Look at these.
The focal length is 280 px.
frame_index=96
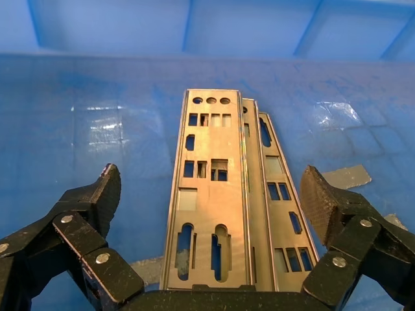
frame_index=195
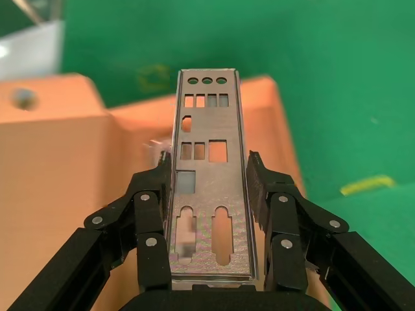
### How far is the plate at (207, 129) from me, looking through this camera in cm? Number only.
18

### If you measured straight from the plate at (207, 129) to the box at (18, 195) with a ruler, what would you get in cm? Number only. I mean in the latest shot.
21

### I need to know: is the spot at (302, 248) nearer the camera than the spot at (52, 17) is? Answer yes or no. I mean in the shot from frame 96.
yes

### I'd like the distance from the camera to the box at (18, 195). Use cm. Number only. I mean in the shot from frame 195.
27

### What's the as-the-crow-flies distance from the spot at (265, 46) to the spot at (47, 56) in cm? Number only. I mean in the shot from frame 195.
50

